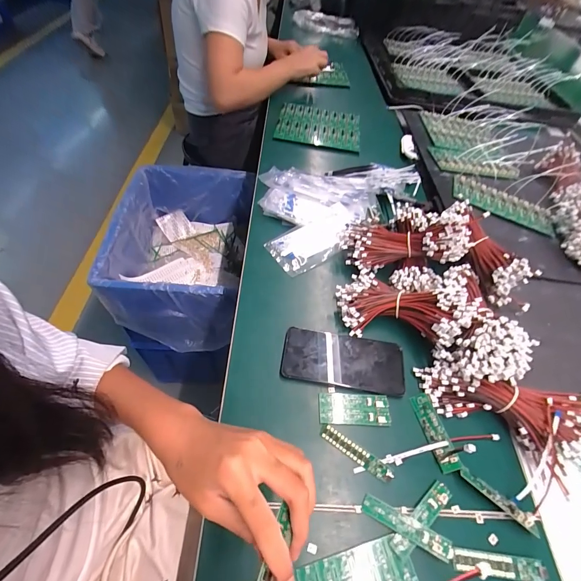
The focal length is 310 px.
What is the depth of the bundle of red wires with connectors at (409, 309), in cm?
42.4
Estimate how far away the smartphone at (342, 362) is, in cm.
40.4
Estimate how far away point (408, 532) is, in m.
0.30
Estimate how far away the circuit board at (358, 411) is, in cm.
37.4
